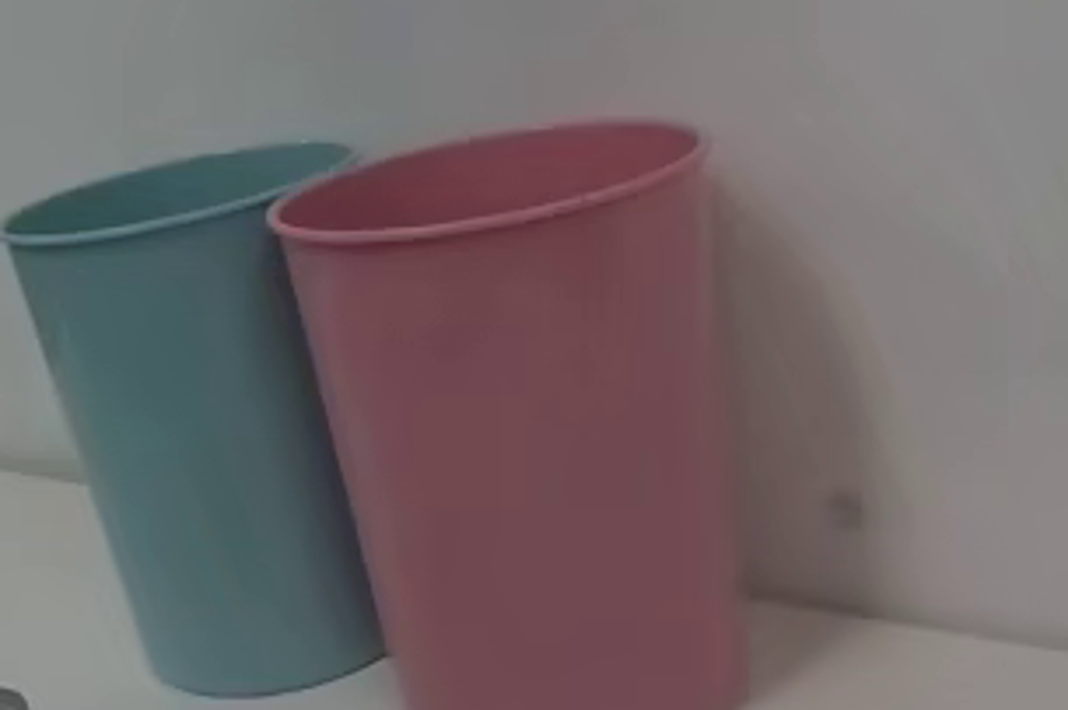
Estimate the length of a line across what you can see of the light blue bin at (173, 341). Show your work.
Real size ≈ 26.3 cm
Edges: (170, 164), (246, 694)
Apparent size = √((246 - 170)² + (694 - 164)²) = 535 px
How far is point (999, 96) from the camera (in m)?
0.483
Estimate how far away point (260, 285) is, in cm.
55.5
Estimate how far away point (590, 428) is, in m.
0.471
